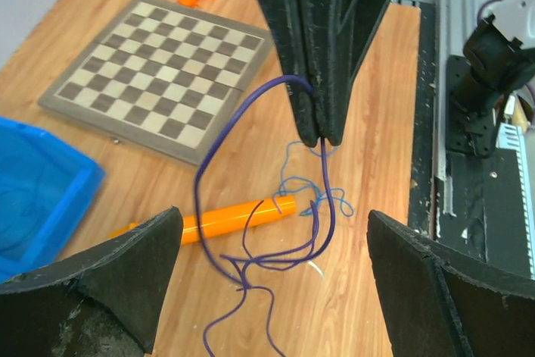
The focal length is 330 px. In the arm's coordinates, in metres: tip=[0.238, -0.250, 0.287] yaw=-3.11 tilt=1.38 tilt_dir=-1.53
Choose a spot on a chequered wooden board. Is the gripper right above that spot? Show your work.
Chequered wooden board: pixel (153, 84)
Spot straight below the gripper: (282, 300)
Offset right in the image ≈ -0.202 m
Offset up in the image ≈ 0.318 m
Image right, in the arm's axes = (cos(yaw), sin(yaw)) = (cos(-3.11), sin(-3.11)) = (-1.000, -0.032)
Image up, in the arm's axes = (-sin(yaw), cos(yaw)) = (0.032, -1.000)
Move = offset right × image right + offset up × image up = -0.202 × (-1.000, -0.032) + 0.318 × (0.032, -1.000) = (0.212, -0.312) m
Target = tip + move = (0.238, -0.250) + (0.212, -0.312) = (0.450, -0.562) m
Length of the move = √(0.212² + (-0.312)²) = 0.377 m
Lined up (within 0.02 m)? 0.377 ≥ 0.02, so no
